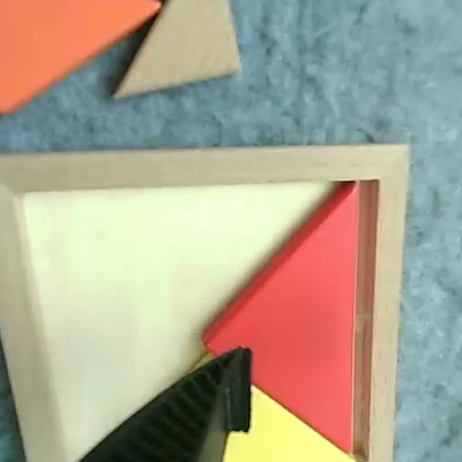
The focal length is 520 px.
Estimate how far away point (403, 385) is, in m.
0.189
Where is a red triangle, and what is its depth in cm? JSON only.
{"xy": [300, 311], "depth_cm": 16.2}
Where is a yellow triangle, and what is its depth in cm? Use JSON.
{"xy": [278, 445], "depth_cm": 17.3}
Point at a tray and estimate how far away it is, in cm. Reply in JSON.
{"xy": [2, 300], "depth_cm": 14.2}
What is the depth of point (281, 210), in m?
0.159
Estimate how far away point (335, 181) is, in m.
0.160
